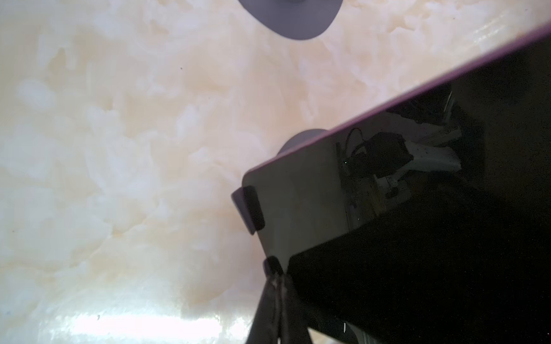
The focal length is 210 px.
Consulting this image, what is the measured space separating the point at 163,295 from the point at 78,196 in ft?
0.224

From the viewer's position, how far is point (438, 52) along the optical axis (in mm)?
177

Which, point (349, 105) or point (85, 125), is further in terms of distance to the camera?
point (349, 105)

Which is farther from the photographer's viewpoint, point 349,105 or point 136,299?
point 349,105

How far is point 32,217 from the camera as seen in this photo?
0.112 meters

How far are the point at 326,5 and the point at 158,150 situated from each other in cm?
15.3

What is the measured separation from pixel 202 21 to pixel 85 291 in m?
0.160

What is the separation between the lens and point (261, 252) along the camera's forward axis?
135mm

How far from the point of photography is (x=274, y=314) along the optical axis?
2.83 inches

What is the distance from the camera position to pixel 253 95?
5.54 inches

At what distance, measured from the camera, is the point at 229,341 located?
0.419 ft

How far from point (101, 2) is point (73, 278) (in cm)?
14.7

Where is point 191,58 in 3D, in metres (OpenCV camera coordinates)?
(-0.053, -0.067, 0.134)

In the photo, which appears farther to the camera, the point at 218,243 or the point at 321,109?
the point at 321,109

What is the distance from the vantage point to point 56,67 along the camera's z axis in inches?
4.65

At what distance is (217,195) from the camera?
0.132 meters

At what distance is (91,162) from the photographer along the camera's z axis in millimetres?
119

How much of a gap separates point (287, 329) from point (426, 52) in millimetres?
215

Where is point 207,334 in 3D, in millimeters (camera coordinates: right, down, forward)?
(-39, 87, 126)

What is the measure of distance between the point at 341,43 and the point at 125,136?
6.18 inches

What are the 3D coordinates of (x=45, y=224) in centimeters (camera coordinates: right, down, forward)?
(-11.9, 2.5, 11.3)
